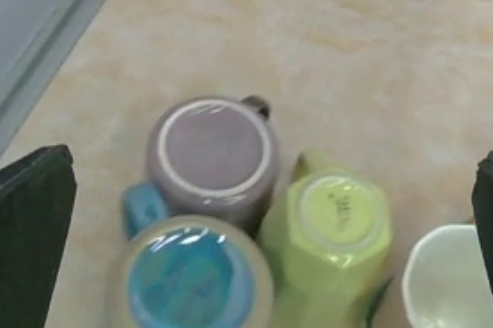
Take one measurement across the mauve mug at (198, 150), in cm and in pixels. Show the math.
Physical size ≈ 8.2 cm
Edge pixels: (149, 138), (278, 171)
Size in the image = √((278 - 149)² + (171 - 138)²) = 133 px
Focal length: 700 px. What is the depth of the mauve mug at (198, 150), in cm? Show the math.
Depth = focal length · physical size / size in the image = 700 · 8.2 / 133 = 43.2 cm
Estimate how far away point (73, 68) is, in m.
0.557
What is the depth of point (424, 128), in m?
0.562
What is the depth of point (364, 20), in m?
0.625
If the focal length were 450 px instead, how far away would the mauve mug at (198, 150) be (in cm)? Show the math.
Depth = focal length · physical size / size in the image = 450 · 8.2 / 133 = 27.7 cm
